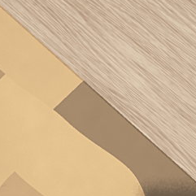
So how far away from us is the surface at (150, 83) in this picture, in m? about 1.011 meters
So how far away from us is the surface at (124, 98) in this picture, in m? about 0.988 meters
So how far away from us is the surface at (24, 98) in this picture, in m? about 0.266 meters
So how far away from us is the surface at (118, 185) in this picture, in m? about 0.253 meters
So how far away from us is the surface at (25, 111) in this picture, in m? about 0.263 meters
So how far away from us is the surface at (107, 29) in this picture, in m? about 1.054 meters
